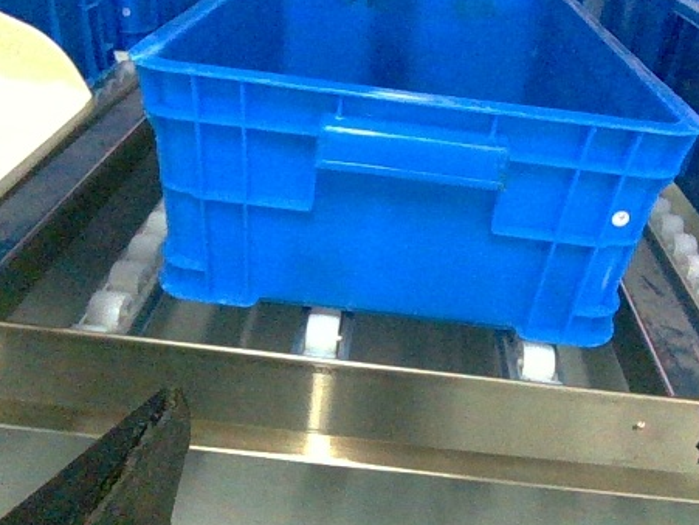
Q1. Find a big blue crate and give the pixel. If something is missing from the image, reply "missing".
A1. <400, 150>

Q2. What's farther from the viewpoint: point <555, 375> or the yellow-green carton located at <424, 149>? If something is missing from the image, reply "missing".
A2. missing

